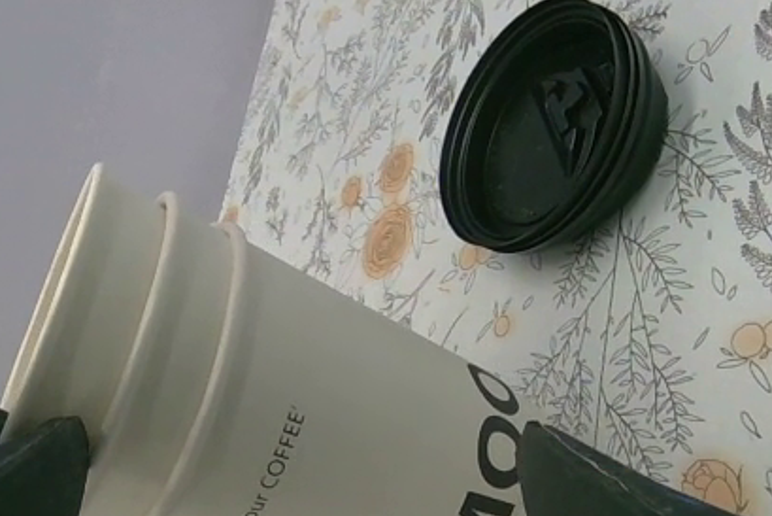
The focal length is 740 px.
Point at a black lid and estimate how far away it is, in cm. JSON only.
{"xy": [555, 133], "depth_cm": 26.7}
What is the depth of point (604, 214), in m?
0.25
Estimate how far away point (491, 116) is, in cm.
30.5
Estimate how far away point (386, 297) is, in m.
0.36
